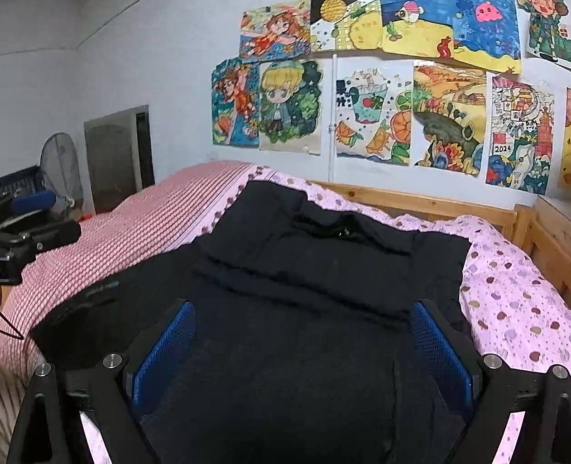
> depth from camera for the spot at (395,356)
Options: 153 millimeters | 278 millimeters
278 millimeters
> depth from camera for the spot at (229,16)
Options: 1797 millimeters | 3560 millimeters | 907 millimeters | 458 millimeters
907 millimeters
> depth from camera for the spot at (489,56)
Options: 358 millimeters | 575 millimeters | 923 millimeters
575 millimeters
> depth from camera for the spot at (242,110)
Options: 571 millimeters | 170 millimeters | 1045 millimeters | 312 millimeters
1045 millimeters
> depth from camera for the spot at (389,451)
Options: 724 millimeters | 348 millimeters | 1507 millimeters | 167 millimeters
167 millimeters
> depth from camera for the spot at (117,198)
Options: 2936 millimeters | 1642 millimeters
1642 millimeters
